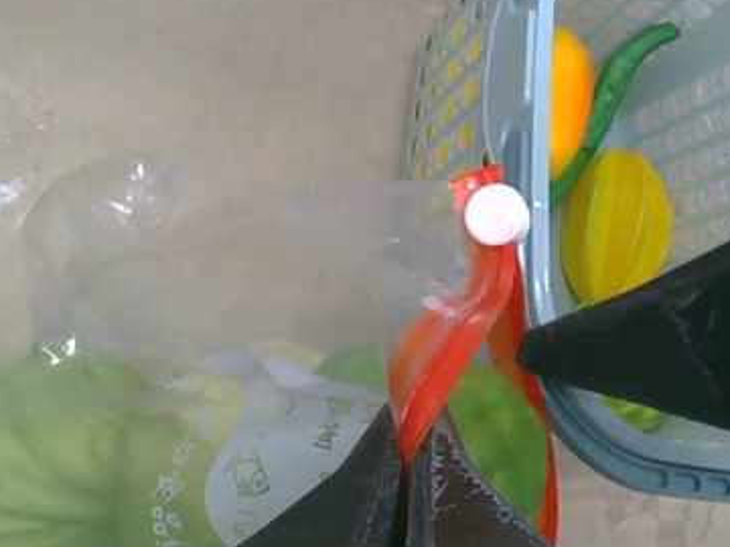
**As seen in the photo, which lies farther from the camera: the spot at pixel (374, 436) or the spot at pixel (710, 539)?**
spot at pixel (710, 539)

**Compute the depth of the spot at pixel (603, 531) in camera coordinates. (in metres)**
0.439

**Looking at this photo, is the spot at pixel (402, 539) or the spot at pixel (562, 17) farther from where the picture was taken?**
spot at pixel (562, 17)

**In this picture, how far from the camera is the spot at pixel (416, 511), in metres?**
0.091

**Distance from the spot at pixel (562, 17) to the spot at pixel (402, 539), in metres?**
0.402

